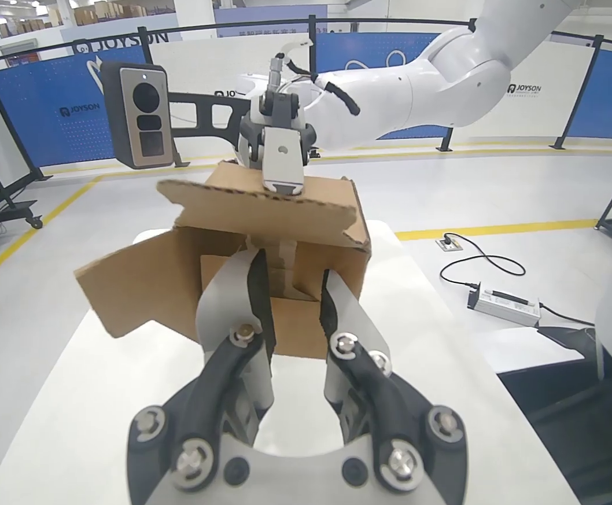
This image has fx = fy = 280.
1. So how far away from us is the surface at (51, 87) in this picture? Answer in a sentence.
The surface at (51, 87) is at a depth of 96.0 in.
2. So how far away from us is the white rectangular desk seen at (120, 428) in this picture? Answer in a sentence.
The white rectangular desk seen at (120, 428) is at a depth of 11.1 in.
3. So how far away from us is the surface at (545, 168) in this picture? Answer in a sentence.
The surface at (545, 168) is at a depth of 104.4 in.
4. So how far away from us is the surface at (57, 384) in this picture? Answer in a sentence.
The surface at (57, 384) is at a depth of 12.7 in.
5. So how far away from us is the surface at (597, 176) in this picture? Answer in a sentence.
The surface at (597, 176) is at a depth of 98.0 in.
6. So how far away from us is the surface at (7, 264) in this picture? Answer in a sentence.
The surface at (7, 264) is at a depth of 62.5 in.
